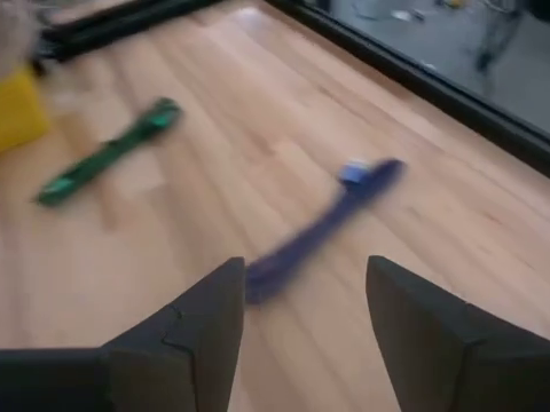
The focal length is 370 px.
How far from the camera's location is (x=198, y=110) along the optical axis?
40.1cm

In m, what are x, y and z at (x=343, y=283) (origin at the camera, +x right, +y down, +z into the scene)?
(0.047, 0.053, 0.255)

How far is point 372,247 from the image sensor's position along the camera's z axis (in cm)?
27.0

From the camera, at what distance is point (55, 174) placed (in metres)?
0.361

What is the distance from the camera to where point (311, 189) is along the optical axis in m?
0.312

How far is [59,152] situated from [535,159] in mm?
440

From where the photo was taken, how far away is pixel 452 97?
0.343 metres

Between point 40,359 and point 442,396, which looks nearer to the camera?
point 40,359

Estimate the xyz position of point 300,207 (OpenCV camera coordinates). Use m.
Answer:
(0.021, 0.001, 0.300)

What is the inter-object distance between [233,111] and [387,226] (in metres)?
0.205

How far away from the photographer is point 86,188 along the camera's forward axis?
0.344 metres

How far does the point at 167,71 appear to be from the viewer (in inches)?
18.15

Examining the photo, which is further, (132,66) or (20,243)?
(132,66)

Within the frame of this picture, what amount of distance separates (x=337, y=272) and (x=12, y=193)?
0.313 meters

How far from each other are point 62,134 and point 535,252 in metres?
0.449

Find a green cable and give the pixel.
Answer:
(112, 149)

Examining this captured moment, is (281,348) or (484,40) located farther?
(484,40)

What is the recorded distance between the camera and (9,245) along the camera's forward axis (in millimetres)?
311
